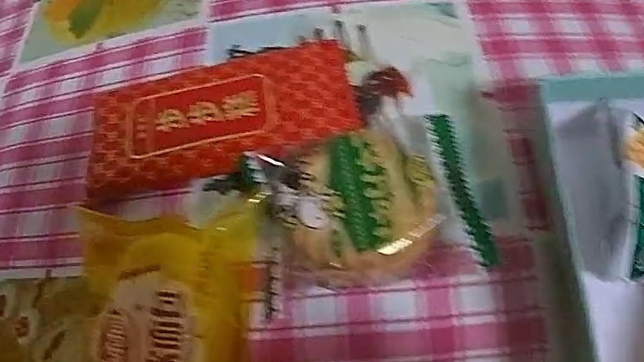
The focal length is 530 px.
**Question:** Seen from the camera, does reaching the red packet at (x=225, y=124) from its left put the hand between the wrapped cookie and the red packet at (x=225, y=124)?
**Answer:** No

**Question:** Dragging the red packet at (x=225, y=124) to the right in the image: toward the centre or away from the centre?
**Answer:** Toward the centre

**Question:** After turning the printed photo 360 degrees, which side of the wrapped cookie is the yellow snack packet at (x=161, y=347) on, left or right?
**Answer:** Left

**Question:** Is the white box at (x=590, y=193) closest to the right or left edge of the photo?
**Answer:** Right

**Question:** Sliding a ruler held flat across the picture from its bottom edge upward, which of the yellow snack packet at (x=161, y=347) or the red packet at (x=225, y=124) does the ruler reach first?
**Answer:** The yellow snack packet

